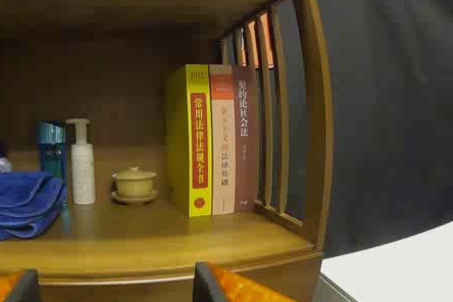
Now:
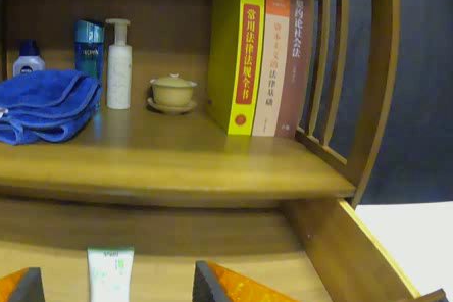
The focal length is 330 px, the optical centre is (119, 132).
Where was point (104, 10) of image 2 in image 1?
[64, 107]
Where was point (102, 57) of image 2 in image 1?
[65, 156]
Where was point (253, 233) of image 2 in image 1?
hidden
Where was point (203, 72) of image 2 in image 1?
[161, 162]
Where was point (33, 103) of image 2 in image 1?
[3, 204]
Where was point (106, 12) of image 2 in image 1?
[66, 110]
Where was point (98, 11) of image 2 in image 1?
[58, 108]
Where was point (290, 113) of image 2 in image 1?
[246, 189]
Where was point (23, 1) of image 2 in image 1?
out of view
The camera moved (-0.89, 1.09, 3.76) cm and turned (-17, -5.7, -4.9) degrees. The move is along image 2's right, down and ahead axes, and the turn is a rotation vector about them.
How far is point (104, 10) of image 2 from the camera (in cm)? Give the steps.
Same point in image 1: (64, 107)
Lens distortion: too large to triangulate
Estimated depth ≈ 64.1 cm
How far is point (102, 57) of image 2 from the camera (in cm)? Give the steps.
Same point in image 1: (65, 156)
Lens distortion: too large to triangulate
Estimated depth ≈ 63.8 cm
